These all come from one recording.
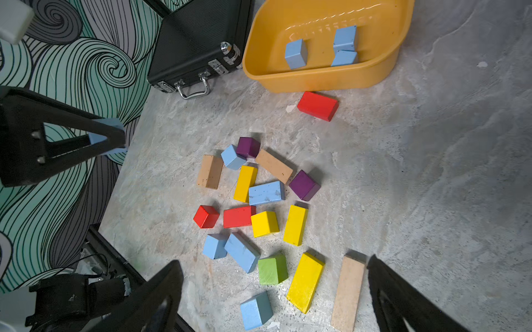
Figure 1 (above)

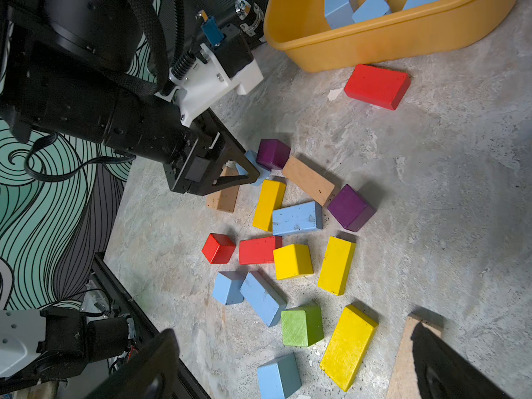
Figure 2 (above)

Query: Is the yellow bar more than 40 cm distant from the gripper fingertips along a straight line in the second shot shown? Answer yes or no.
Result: No
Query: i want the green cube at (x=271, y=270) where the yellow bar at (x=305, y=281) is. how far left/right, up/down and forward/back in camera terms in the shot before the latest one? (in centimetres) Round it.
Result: 4 cm to the right, then 1 cm down, then 1 cm back
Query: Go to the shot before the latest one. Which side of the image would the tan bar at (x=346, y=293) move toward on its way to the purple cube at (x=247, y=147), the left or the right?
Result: Left
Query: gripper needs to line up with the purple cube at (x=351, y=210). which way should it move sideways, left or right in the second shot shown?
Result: Right
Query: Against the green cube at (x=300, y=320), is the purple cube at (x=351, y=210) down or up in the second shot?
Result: Up
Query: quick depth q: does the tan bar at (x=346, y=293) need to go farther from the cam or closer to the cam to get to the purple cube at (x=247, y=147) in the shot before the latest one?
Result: Farther
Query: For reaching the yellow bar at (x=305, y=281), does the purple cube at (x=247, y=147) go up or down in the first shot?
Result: Down
